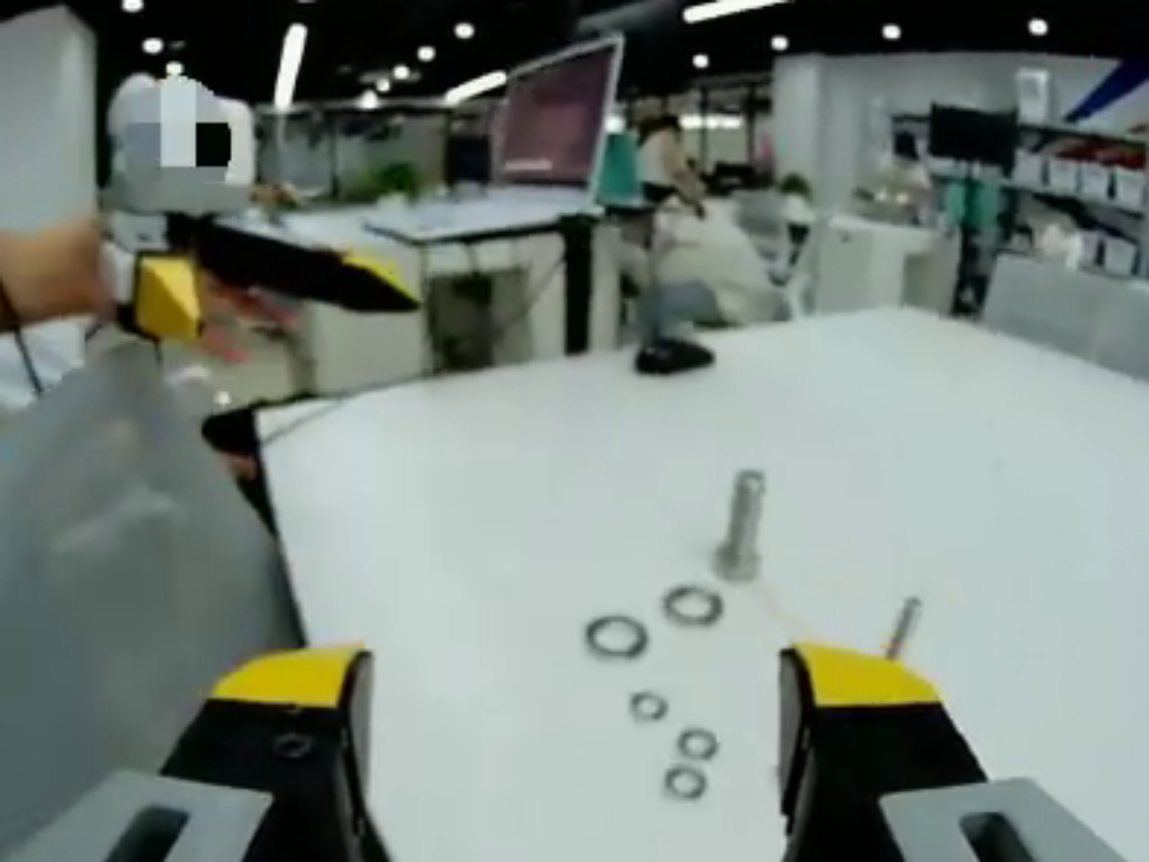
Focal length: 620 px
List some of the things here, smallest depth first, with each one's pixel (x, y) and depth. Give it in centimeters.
metal ring: [688, 784]; 22.2 cm
metal ring: [694, 743]; 24.5 cm
metal ring: [600, 632]; 32.0 cm
metal ring: [694, 603]; 34.3 cm
silver bolt: [735, 559]; 35.7 cm
black computer mouse: [662, 357]; 71.0 cm
computer monitor: [551, 124]; 95.7 cm

